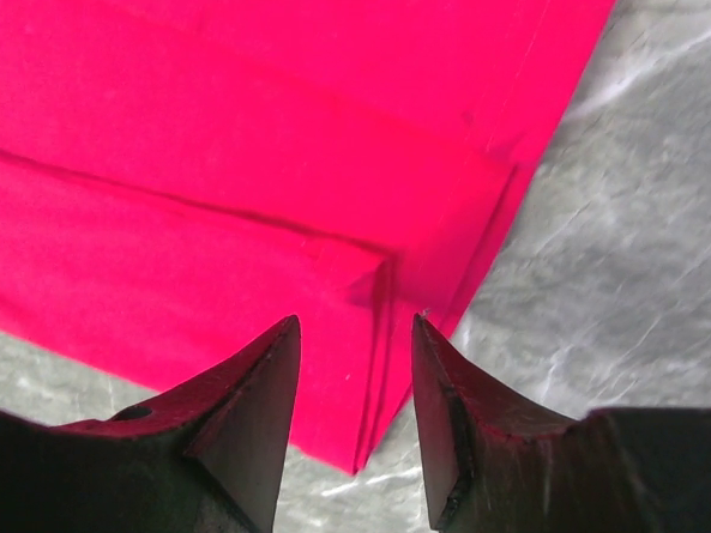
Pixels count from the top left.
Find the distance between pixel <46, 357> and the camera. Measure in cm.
Around 25.1cm.
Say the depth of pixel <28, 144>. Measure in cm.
Around 18.3cm.
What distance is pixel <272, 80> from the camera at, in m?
Around 0.149m.
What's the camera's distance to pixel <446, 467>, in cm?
Around 7.6cm.
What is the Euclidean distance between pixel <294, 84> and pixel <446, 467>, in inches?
Around 4.7in.
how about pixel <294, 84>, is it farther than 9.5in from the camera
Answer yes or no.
No.
